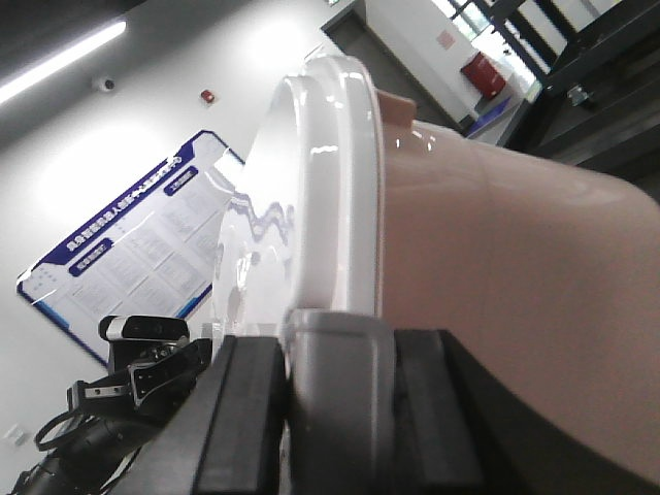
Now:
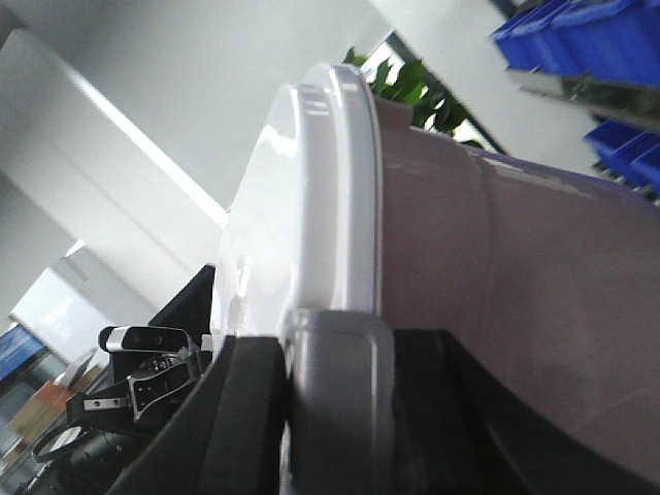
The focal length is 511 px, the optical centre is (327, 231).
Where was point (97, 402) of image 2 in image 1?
[98, 390]
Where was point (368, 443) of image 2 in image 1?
moved
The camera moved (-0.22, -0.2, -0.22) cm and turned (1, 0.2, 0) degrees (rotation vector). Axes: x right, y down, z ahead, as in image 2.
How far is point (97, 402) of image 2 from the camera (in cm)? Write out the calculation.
Match in image 1: (98, 390)
Lens distortion: small
With the camera's turn undone = (98, 390) rotated by (-1, -0.2, 0) degrees = (95, 400)
Parallax in x = 95 − 97 = -2 px, too small to triangulate
Depth by eye ≈ 38.6 cm
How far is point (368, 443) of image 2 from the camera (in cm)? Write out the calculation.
Match in image 1: it moved, so can't triangulate
Depth by eye ≈ 9.3 cm
